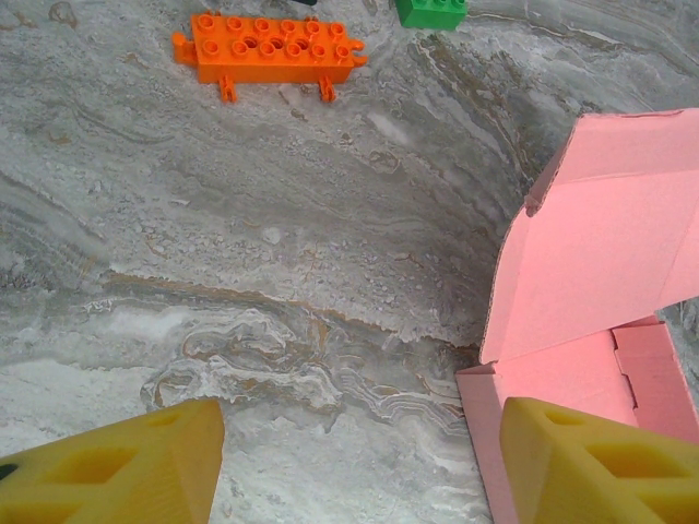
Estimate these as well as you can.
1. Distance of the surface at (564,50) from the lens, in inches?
15.1 in
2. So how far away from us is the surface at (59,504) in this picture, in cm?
5.8 cm
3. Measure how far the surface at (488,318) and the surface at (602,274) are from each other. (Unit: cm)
8.8 cm
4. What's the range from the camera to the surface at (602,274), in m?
0.249 m
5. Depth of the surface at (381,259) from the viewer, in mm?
275 mm
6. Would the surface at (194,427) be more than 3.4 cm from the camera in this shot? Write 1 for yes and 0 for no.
1
